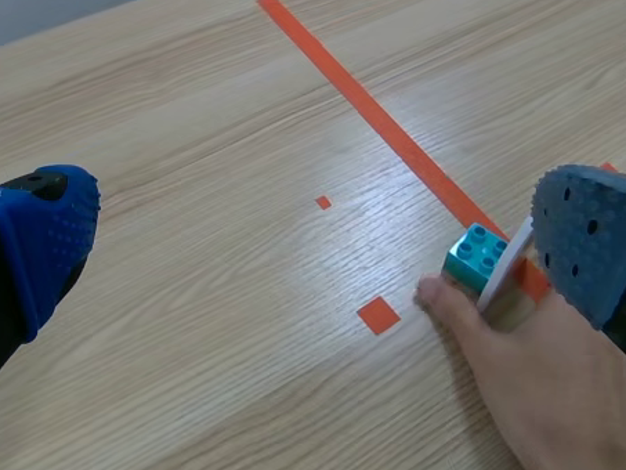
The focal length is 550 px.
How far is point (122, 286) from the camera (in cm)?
35.5
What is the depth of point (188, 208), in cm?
39.1
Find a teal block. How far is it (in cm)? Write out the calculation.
Pixel: (473, 256)
Edges: (459, 281), (489, 231)
Span in pixels = √((489 - 459)² + (281 - 231)²) = 58 px
True span ≈ 3.8 cm
Distance from the camera = focal length × true span / span in pixels = 550 × 3.8 / 58 = 36.0 cm
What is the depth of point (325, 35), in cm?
50.5
